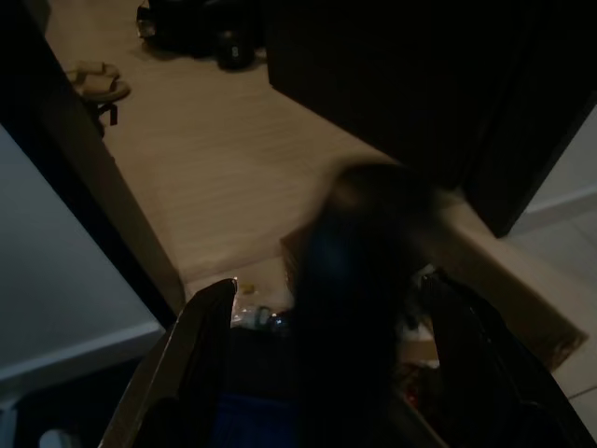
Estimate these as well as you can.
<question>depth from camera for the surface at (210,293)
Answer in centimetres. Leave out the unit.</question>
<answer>9.8</answer>
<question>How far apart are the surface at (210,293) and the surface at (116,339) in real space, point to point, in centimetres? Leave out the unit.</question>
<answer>79.0</answer>
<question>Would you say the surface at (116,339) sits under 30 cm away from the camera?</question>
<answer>no</answer>
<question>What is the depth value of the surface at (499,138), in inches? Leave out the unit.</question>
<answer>37.5</answer>
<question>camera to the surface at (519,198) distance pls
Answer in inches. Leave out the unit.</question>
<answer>36.9</answer>
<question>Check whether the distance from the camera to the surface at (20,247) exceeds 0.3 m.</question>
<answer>yes</answer>
